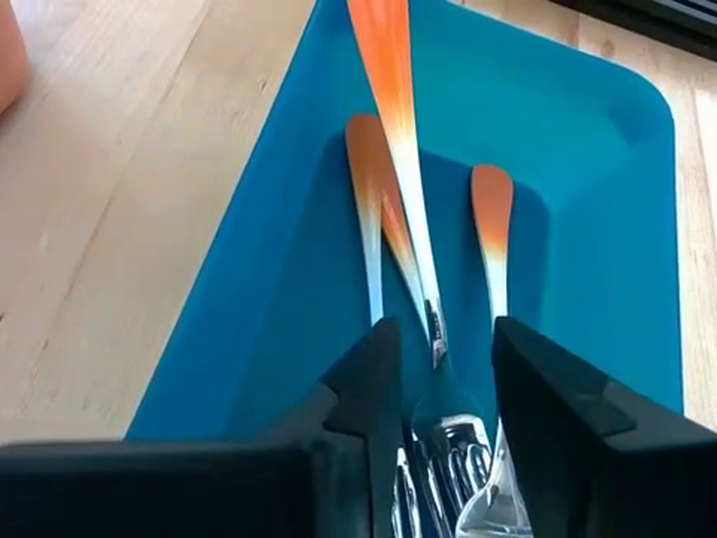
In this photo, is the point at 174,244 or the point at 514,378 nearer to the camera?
the point at 514,378

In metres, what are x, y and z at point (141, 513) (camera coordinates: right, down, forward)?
(-0.016, 0.018, 0.037)

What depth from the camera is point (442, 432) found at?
0.538 feet

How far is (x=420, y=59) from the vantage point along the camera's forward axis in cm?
17.9

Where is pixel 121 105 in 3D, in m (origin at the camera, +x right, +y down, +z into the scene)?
(-0.096, -0.067, 0.204)

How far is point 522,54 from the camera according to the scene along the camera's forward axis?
0.550 feet

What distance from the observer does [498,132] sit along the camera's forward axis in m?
0.199

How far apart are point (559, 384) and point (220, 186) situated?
0.525 ft

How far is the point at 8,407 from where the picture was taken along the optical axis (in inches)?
6.16

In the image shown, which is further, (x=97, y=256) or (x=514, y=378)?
(x=97, y=256)

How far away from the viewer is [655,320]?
0.445ft

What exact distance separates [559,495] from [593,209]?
0.147 m

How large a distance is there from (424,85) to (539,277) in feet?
0.301

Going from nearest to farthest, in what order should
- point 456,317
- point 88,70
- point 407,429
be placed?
point 407,429 < point 456,317 < point 88,70

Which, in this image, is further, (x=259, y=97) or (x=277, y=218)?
(x=259, y=97)

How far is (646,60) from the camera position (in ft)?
0.890

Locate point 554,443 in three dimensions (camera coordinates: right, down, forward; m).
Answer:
(0.030, 0.027, 0.072)

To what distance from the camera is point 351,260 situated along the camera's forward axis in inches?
7.52

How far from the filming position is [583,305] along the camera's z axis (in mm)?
178

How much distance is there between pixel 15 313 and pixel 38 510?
15.7cm

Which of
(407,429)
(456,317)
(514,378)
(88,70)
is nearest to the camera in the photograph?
(514,378)

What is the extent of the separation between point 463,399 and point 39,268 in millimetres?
155

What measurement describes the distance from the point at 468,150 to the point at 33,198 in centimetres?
17.1
